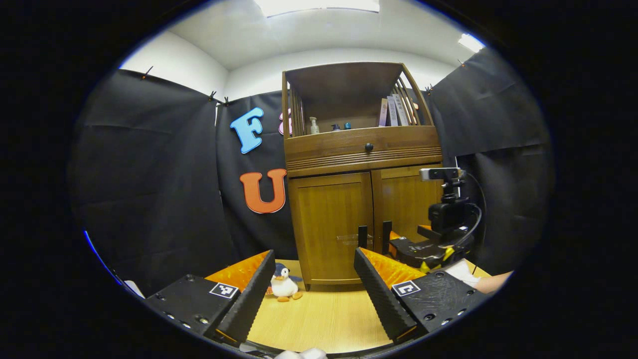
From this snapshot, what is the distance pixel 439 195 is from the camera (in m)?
0.428

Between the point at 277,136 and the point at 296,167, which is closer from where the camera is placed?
the point at 296,167

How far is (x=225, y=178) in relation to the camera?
907 mm

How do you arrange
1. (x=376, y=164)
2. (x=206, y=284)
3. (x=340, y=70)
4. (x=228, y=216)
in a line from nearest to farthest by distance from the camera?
(x=206, y=284) < (x=376, y=164) < (x=340, y=70) < (x=228, y=216)

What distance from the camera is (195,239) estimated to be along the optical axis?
0.626 metres

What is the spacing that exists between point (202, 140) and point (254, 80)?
75.0 cm

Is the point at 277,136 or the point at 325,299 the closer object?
the point at 325,299

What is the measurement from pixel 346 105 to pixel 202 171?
934mm

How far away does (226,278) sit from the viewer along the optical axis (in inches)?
3.18

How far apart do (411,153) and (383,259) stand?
439 mm

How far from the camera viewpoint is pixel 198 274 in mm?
553

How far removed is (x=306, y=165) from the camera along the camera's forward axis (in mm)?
495

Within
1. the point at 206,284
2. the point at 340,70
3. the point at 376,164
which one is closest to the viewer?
the point at 206,284

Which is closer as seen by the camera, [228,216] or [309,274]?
[309,274]

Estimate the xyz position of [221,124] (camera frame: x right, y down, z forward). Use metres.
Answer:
(-0.672, -0.467, 0.913)

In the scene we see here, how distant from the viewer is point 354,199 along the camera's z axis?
18.79 inches

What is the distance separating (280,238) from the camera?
92.0cm

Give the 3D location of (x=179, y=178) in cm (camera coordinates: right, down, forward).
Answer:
(-72.5, -2.4, 61.3)

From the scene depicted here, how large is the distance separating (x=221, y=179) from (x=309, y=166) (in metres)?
0.734

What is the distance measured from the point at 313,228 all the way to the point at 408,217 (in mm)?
327

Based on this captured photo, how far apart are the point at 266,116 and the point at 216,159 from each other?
47.0cm

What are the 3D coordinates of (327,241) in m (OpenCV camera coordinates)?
(0.037, 0.225, 0.502)

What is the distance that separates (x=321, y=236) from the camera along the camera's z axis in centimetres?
50.4
